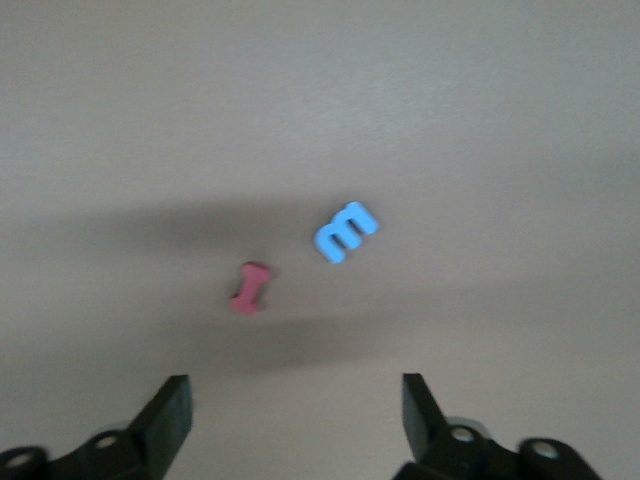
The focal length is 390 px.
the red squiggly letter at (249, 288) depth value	24.2 centimeters
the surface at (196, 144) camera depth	22.9 centimeters
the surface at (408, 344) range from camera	26.5 centimeters
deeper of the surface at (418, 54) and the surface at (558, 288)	The surface at (558, 288)
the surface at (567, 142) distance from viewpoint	24.3 centimeters
